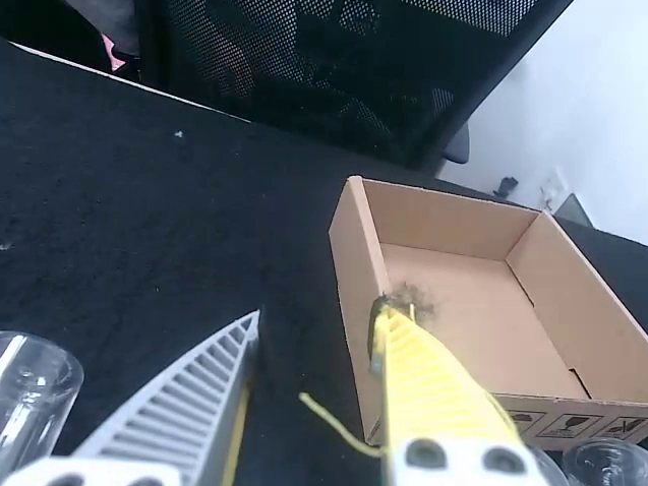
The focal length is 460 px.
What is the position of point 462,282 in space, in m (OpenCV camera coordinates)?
(0.101, 0.029, 0.341)

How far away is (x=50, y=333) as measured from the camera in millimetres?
225

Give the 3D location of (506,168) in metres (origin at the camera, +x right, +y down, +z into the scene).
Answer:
(0.689, -0.283, 1.769)

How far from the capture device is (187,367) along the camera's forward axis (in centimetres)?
10.2

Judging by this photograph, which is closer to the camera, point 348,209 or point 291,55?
point 348,209

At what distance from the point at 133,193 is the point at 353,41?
34.4 centimetres

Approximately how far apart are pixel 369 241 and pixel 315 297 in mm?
57

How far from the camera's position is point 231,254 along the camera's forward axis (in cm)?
30.0

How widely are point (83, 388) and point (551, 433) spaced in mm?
226

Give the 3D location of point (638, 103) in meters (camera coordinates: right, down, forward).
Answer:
(0.783, -0.348, 1.162)

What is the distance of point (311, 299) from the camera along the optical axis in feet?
0.95

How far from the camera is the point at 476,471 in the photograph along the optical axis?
7.6 cm

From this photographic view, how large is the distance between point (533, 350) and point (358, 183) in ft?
0.52

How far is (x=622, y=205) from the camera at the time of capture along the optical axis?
1149mm

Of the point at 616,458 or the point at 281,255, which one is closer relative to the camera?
the point at 616,458

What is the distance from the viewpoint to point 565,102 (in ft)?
4.89

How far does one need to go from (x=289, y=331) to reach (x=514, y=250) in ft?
0.65

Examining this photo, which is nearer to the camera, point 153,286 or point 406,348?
point 406,348

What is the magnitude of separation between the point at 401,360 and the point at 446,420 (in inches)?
0.81

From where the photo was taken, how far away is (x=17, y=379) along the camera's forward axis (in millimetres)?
194

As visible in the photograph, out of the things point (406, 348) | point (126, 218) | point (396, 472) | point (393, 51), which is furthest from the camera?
point (393, 51)

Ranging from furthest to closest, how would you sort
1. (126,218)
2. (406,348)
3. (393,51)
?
(393,51)
(126,218)
(406,348)

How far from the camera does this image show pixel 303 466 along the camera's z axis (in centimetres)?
21.4
